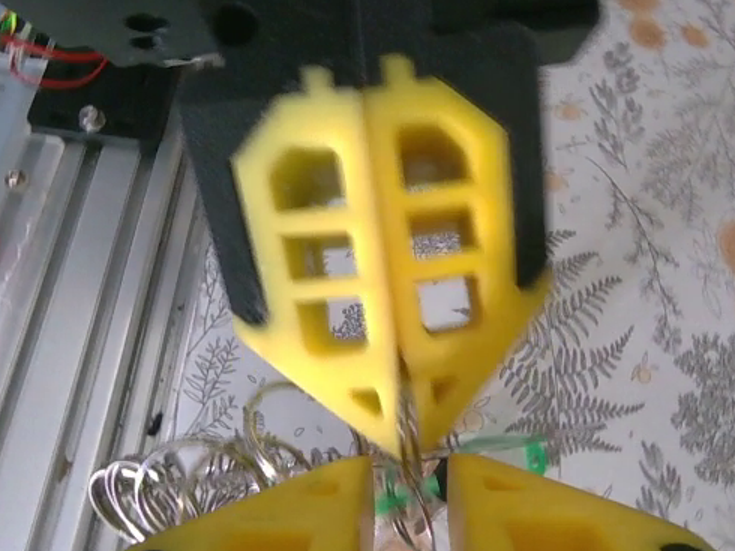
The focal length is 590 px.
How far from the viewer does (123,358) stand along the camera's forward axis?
294mm

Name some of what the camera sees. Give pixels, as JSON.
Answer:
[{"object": "keyring", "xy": [420, 524]}]

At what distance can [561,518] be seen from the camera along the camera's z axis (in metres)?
0.071

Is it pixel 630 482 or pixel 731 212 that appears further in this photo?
pixel 731 212

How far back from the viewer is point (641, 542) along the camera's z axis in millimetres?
62

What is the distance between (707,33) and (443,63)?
443 millimetres

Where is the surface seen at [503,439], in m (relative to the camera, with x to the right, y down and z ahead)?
(0.068, 0.082, 0.291)

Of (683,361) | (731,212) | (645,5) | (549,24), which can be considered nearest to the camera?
(549,24)

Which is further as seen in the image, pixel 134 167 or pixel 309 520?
pixel 134 167

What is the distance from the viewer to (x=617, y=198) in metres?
0.352

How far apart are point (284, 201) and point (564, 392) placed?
0.252 meters

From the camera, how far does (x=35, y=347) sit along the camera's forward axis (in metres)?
0.290

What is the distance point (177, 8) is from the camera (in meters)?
0.093

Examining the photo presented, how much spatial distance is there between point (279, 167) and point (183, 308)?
237 mm

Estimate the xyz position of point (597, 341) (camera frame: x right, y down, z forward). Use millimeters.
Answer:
(126, 36, 314)

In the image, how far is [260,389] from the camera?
289mm

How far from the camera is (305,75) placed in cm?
8.3

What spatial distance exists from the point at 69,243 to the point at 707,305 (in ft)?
1.162
